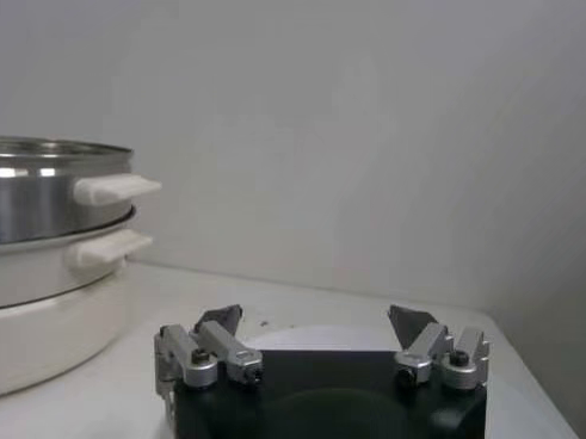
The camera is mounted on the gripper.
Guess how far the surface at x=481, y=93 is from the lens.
Maybe 563 millimeters.
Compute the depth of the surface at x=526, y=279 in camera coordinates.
600 millimeters, roughly.
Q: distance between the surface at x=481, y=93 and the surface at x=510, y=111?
They're about 49 millimeters apart.
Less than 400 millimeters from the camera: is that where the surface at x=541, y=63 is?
no
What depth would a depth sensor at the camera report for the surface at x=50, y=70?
That's 695 millimeters.
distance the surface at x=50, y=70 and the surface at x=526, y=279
Around 877 millimeters.
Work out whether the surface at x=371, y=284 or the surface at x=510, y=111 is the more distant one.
The surface at x=371, y=284 is deeper.
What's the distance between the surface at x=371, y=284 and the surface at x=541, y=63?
That's roughly 408 millimeters.
